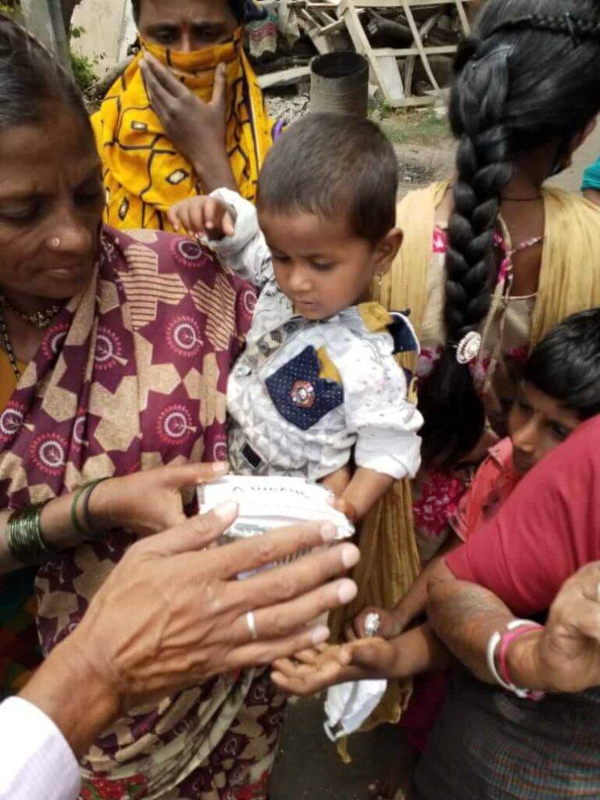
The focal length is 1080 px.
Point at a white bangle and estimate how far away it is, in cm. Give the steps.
Pixel: (493, 659)
Edge pixels: (508, 623), (508, 691)
Apparent span = 691 − 623 = 68 px
Real span ≈ 6.0 cm
Depth = focal length × real span ÷ apparent span = 1080 × 6.0 ÷ 68 = 95.3 cm
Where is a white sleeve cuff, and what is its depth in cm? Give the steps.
Pixel: (241, 223)
Edge pixels: (233, 255), (237, 192)
Apparent span = √((237 − 233)² + (255 − 192)²) = 63 px
Real span ≈ 6.5 cm
Depth = focal length × real span ÷ apparent span = 1080 × 6.5 ÷ 63 = 111.4 cm
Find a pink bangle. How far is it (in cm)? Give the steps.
Pixel: (504, 653)
Edge pixels: (514, 627), (526, 698)
Apparent span = √((526 − 514)² + (698 − 627)²) = 72 px
Real span ≈ 6.3 cm
Depth = focal length × real span ÷ apparent span = 1080 × 6.3 ÷ 72 = 94.5 cm
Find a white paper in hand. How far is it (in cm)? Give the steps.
Pixel: (271, 504)
Edge pixels: (199, 498), (351, 523)
Apparent span = √((351 − 199)² + (523 − 498)²) = 154 px
Real span ≈ 13.6 cm
Depth = focal length × real span ÷ apparent span = 1080 × 13.6 ÷ 154 = 95.4 cm
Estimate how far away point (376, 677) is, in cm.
107.2
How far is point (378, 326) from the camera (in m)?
1.079
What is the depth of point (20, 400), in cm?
98.6
